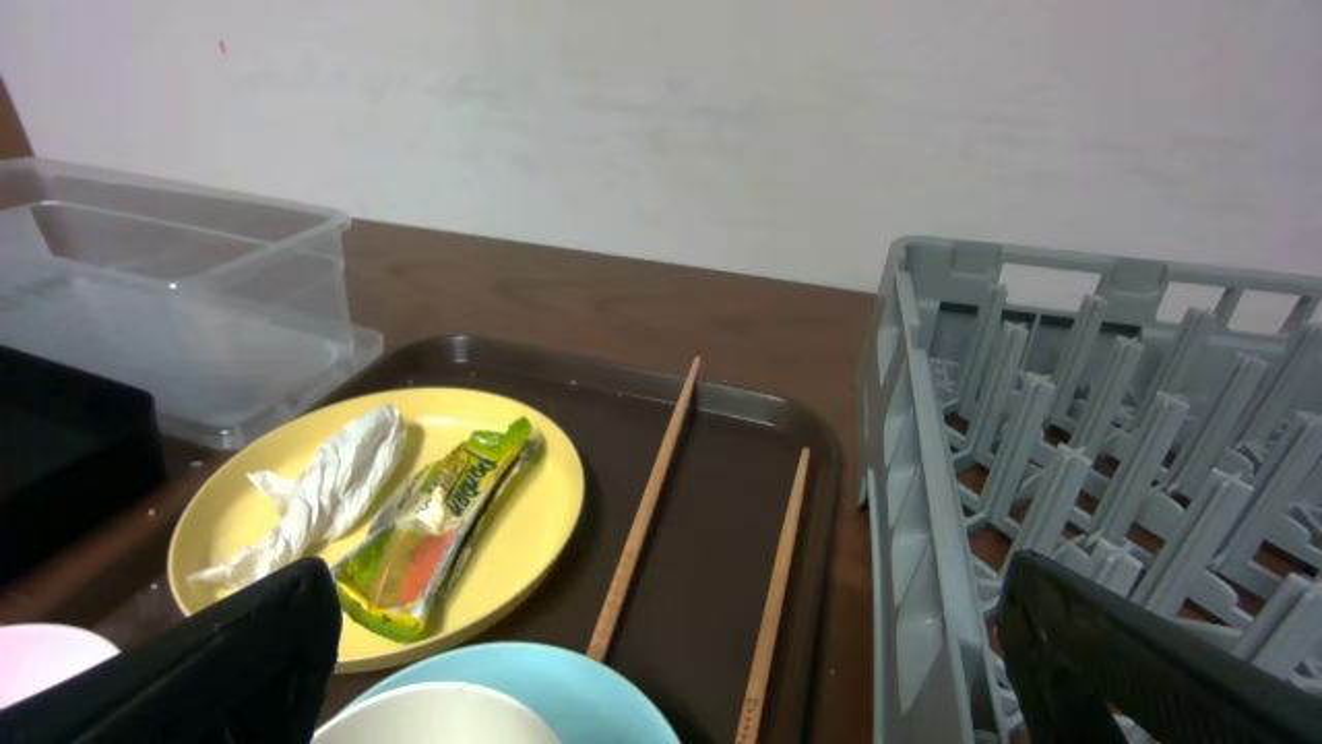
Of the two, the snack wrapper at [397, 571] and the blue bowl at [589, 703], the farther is the snack wrapper.
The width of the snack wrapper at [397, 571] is 0.046 m.
